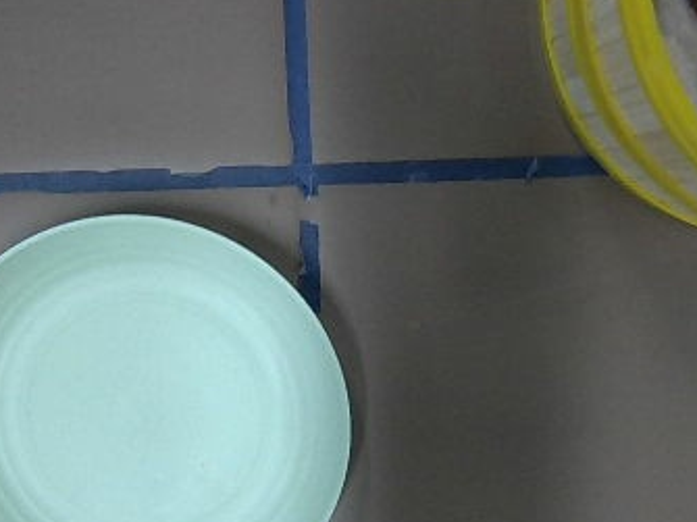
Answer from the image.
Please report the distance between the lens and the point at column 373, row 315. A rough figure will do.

47cm

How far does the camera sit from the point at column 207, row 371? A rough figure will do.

46cm

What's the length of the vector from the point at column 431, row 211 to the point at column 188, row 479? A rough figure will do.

18cm

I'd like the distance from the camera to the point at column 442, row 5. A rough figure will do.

46cm

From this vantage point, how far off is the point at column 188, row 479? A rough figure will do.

47cm

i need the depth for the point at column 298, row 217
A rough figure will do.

46cm

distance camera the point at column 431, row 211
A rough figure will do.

46cm

